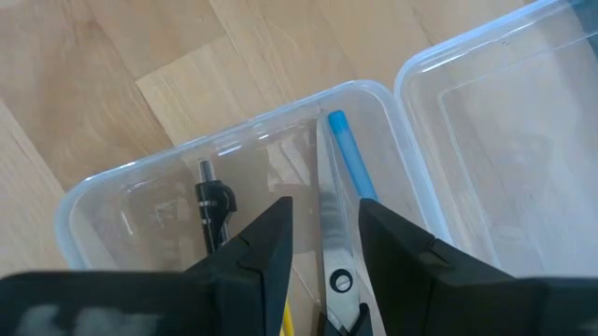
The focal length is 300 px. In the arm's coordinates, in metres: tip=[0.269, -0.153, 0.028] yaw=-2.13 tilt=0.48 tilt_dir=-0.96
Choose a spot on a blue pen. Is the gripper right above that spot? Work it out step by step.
Blue pen: at (350, 159)
Going straight down, the gripper lands at: (305, 212)
Gap right in the picture ≈ 0.023 m
Gap up in the picture ≈ 0.026 m
Picture right, in the arm's axes = (cos(yaw), sin(yaw)) = (cos(-2.13), sin(-2.13)) = (-0.531, -0.848)
Picture up, in the arm's axes = (-sin(yaw), cos(yaw)) = (0.848, -0.531)
Move = gap right × picture right + gap up × picture up = 0.023 × (-0.531, -0.848) + 0.026 × (0.848, -0.531) = (0.010, -0.033) m
New position = tip + move = (0.269, -0.153) + (0.010, -0.033) = (0.279, -0.186) m
Distance to move = √(0.010² + (-0.033)²) = 0.034 m
Lined up (within 0.02 m)? 0.034 ≥ 0.02, so no
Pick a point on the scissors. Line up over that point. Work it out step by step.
Scissors: at (335, 245)
Going straight down, the gripper lands at: (305, 212)
Gap right in the picture ≈ 0.015 m
Gap up in the picture ≈ -0.015 m
Picture right, in the arm's axes = (cos(yaw), sin(yaw)) = (cos(-2.13), sin(-2.13)) = (-0.531, -0.848)
Picture up, in the arm's axes = (-sin(yaw), cos(yaw)) = (0.848, -0.531)
Move = gap right × picture right + gap up × picture up = 0.015 × (-0.531, -0.848) + (-0.015) × (0.848, -0.531) = (-0.021, -0.005) m
New position = tip + move = (0.269, -0.153) + (-0.021, -0.005) = (0.248, -0.158) m
Distance to move = √((-0.021)² + (-0.005)²) = 0.022 m
Lined up already (within 0.02 m)? 0.022 ≥ 0.02, so no
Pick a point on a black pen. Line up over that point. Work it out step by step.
Black pen: at (212, 204)
Going straight down, the gripper lands at: (305, 212)
Gap right in the picture ≈ -0.043 m
Gap up in the picture ≈ 0.004 m
Picture right, in the arm's axes = (cos(yaw), sin(yaw)) = (cos(-2.13), sin(-2.13)) = (-0.531, -0.848)
Picture up, in the arm's axes = (-sin(yaw), cos(yaw)) = (0.848, -0.531)
Move = gap right × picture right + gap up × picture up = -0.043 × (-0.531, -0.848) + 0.004 × (0.848, -0.531) = (0.026, 0.034) m
New position = tip + move = (0.269, -0.153) + (0.026, 0.034) = (0.295, -0.119) m
Distance to move = √(0.026² + 0.034²) = 0.043 m
Lined up already (within 0.02 m)? 0.043 ≥ 0.02, so no
